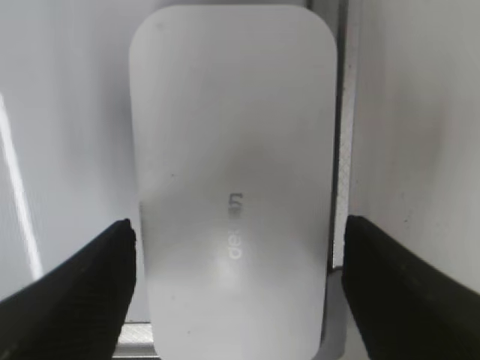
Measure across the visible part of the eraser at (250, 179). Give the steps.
Real size ≈ 6.1 cm
Edge pixels: (139, 184), (333, 176)
Size in pixels = √((333 − 139)² + (184 − 176)²) = 194 px
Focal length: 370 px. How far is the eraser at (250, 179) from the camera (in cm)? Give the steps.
Depth = focal length × real size ÷ size in pixels = 370 × 6.1 ÷ 194 = 11.6 cm
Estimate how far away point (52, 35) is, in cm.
13.4
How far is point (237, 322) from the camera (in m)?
0.128
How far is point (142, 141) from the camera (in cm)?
11.1
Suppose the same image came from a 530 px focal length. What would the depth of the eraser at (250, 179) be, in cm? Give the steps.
Depth = focal length × real size ÷ size in pixels = 530 × 6.1 ÷ 194 = 16.7 cm
